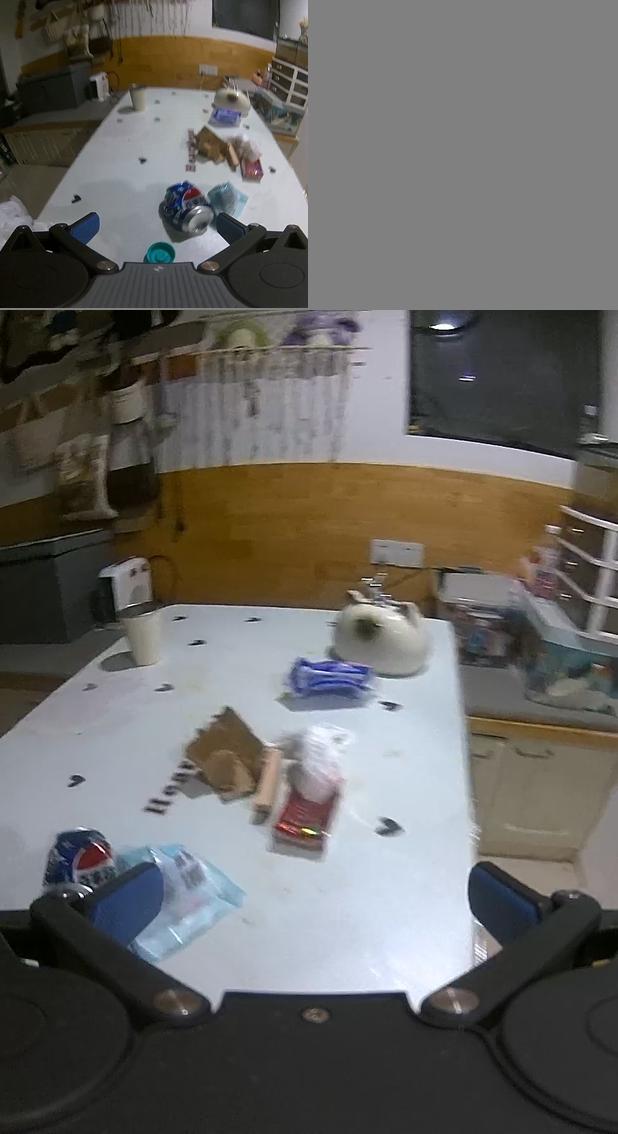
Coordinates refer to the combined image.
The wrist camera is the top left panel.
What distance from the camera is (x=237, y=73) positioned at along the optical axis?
1.39 m

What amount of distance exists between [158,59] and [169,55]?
0.330ft

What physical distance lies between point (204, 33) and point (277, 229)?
155.4 centimetres

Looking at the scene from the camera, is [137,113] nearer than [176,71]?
Yes

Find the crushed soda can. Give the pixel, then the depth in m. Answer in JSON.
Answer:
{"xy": [185, 210], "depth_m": 0.310}

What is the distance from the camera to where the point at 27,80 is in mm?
1287

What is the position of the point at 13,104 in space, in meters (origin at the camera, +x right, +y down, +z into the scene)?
(-1.408, -0.540, 1.304)

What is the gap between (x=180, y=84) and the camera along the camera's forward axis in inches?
61.42

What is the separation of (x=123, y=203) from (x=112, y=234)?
0.08 m

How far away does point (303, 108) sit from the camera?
36.00 inches

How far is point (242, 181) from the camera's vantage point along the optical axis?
428 millimetres

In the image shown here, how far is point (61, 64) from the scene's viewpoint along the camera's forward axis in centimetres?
151.3

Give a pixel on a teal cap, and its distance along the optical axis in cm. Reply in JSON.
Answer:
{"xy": [160, 252], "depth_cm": 28.7}

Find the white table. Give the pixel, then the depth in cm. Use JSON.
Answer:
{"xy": [120, 171], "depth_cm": 47.6}

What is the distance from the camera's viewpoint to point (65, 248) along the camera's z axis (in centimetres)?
7.0

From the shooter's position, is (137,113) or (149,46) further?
(149,46)

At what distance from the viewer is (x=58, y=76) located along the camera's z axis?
4.107ft

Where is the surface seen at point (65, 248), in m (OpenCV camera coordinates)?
(-0.044, 0.045, 0.069)

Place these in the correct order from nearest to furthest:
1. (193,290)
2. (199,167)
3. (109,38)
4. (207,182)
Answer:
(193,290) → (207,182) → (199,167) → (109,38)

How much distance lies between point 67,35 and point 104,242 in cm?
183.9
